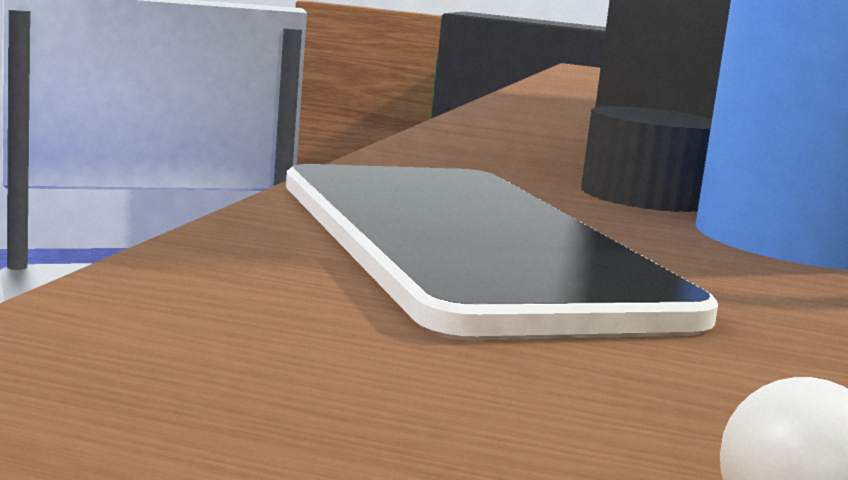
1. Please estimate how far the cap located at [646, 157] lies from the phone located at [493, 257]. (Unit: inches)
The distance of the cap located at [646, 157] from the phone located at [493, 257] is about 5.3 inches.
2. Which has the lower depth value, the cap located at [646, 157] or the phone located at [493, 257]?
The cap located at [646, 157] and the phone located at [493, 257] differ in depth, and the closer of them is the phone.
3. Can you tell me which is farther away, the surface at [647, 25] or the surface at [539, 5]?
Comparing the surface at [647, 25] with the surface at [539, 5], the object at greater depth is the surface at [539, 5].
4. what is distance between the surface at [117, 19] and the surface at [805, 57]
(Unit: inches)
The segment joining the surface at [117, 19] and the surface at [805, 57] has a length of 54.1 inches.
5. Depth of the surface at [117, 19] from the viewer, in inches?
The surface at [117, 19] sits 61.9 inches from the camera.
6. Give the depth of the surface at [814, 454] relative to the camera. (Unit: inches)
The distance from the camera to the surface at [814, 454] comes out to 6.2 inches.
